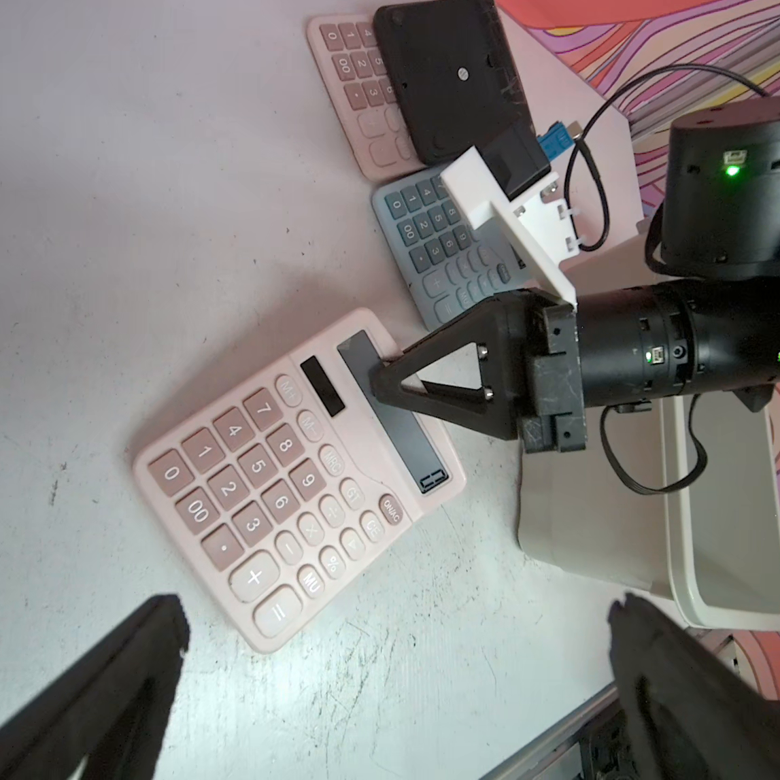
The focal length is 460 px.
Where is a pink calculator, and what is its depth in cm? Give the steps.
Position in the image: (293, 478)
Endpoints: (242, 382), (369, 564)
Apparent size = sqrt((369 - 242)^2 + (564 - 382)^2) = 222 px
Real size ≈ 11.8 cm
Distance = focal length * real size / apparent size = 460 * 11.8 / 222 = 24.5 cm
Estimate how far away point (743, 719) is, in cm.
6.2
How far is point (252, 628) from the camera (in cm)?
22.6
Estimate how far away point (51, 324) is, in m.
0.217
